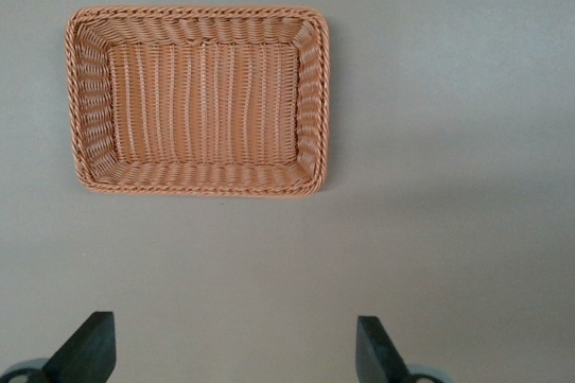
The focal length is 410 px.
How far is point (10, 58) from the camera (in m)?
0.600
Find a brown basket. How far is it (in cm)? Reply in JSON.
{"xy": [196, 99], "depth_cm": 59.9}
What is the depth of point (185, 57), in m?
0.589
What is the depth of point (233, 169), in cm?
60.4
